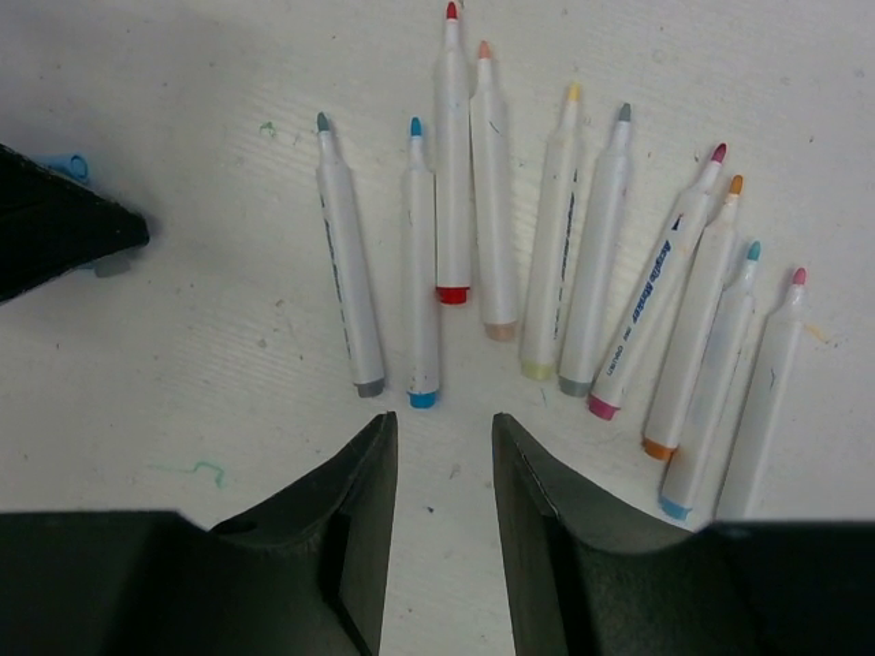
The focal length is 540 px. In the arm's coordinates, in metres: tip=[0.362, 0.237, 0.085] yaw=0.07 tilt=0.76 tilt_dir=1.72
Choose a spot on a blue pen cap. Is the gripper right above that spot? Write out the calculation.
Blue pen cap: at (420, 402)
Going straight down, the gripper lands at: (458, 359)
Error right in the image ≈ -0.014 m
Error up in the image ≈ -0.016 m
Image right, in the arm's axes = (cos(yaw), sin(yaw)) = (cos(0.07), sin(0.07)) = (0.998, 0.070)
Image up, in the arm's axes = (-sin(yaw), cos(yaw)) = (-0.070, 0.998)
Move = error right × image right + error up × image up = -0.014 × (0.998, 0.070) + (-0.016) × (-0.070, 0.998) = (-0.013, -0.017) m
New position = tip + move = (0.362, 0.237) + (-0.013, -0.017) = (0.349, 0.220) m
Distance to move = √((-0.013)² + (-0.017)²) = 0.021 m
Lined up (within 0.02 m)? 0.021 ≥ 0.02, so no
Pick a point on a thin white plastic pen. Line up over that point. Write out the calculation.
Thin white plastic pen: at (606, 205)
Going straight down, the gripper lands at: (458, 359)
Error right in the image ≈ 0.056 m
Error up in the image ≈ 0.061 m
Image right, in the arm's axes = (cos(yaw), sin(yaw)) = (cos(0.07), sin(0.07)) = (0.998, 0.070)
Image up, in the arm's axes = (-sin(yaw), cos(yaw)) = (-0.070, 0.998)
Move = error right × image right + error up × image up = 0.056 × (0.998, 0.070) + 0.061 × (-0.070, 0.998) = (0.052, 0.065) m
New position = tip + move = (0.362, 0.237) + (0.052, 0.065) = (0.414, 0.302) m
Distance to move = √(0.052² + 0.065²) = 0.083 m
Lined up to begin with (within 0.02 m)? 0.083 ≥ 0.02, so no
